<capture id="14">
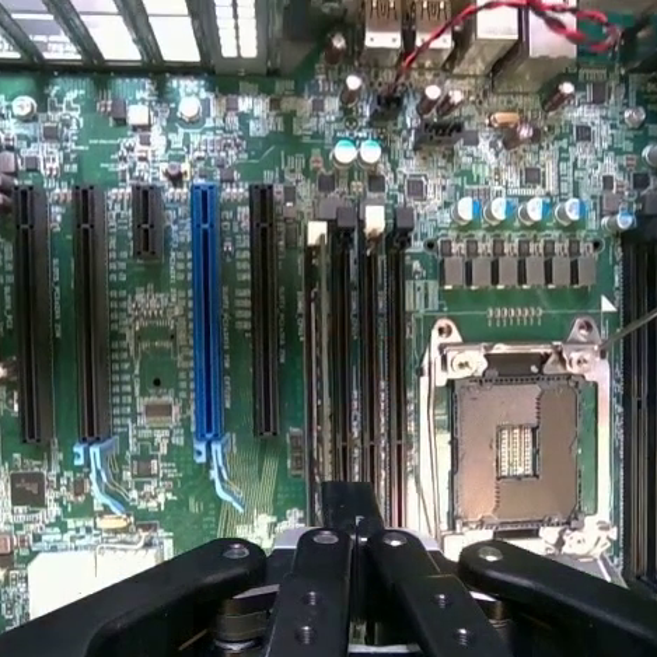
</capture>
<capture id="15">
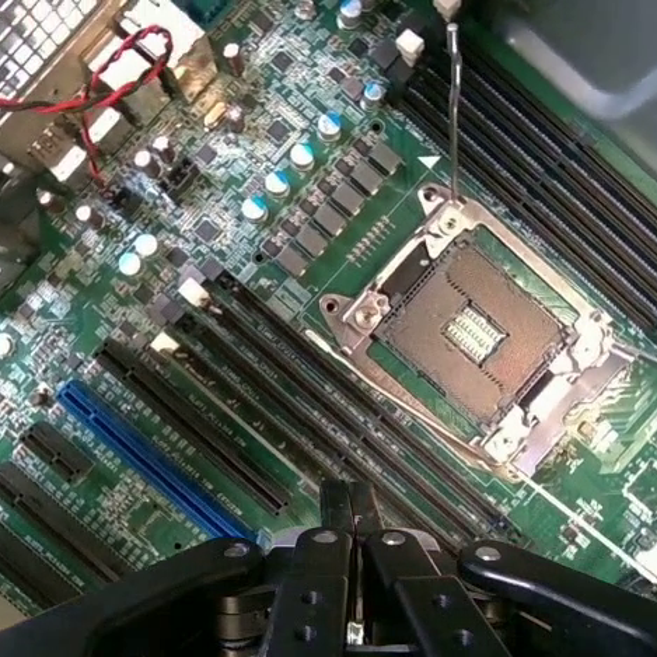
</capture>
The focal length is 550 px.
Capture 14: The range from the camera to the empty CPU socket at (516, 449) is 21.1 cm.
